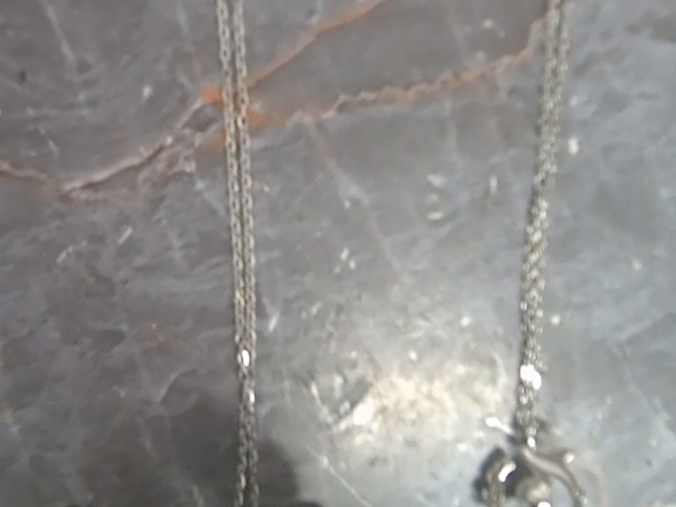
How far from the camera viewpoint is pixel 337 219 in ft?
0.316

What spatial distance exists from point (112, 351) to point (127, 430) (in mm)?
12

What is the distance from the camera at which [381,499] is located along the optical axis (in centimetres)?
10.7

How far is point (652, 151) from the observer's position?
0.110 meters

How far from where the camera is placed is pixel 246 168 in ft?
0.295

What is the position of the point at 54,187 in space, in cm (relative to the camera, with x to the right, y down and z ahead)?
(-4.2, -0.9, 8.2)

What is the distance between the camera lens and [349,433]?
10.3 centimetres

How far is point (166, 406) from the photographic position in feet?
0.305

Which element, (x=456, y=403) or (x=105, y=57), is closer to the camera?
(x=105, y=57)

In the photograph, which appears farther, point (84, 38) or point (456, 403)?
point (456, 403)

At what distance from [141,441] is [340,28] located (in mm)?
67

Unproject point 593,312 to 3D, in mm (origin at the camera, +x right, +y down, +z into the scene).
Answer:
(39, 8, 112)

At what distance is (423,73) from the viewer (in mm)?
96

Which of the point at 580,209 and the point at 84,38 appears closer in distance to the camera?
the point at 84,38

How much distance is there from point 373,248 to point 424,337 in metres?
0.016

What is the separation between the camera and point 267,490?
101 mm

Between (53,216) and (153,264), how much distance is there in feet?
0.054
